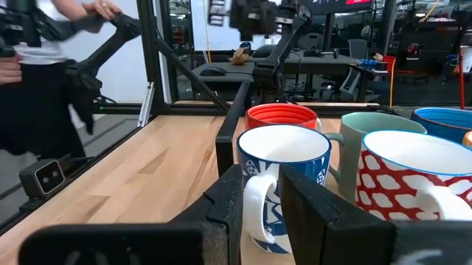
For the fingertips to be even with the dark blue mug at (276, 144), the arm must advance 11 cm.
For the fingertips to be even with the green mug at (361, 124), the arm must advance 20 cm.
For the fingertips to be even with the round orange mug at (274, 113), the arm must advance 22 cm.
